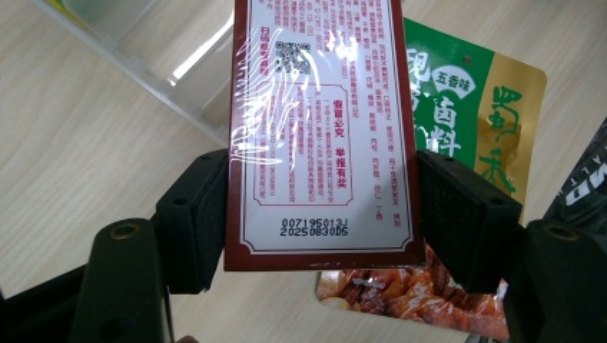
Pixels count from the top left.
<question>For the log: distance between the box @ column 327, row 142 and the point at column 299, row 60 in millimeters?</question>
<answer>approximately 26 millimetres</answer>
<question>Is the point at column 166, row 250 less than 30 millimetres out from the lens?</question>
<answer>nope</answer>
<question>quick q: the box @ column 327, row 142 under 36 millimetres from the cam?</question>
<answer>nope</answer>
